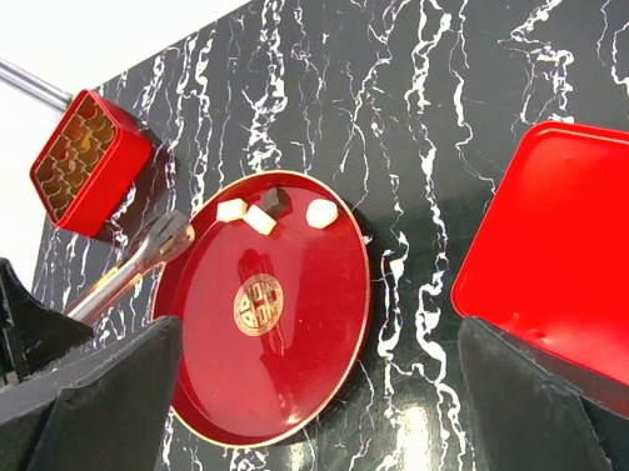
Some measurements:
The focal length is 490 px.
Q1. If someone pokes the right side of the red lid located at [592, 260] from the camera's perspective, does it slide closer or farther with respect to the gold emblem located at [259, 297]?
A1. closer

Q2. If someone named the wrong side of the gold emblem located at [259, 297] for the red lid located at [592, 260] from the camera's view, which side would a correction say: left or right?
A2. right

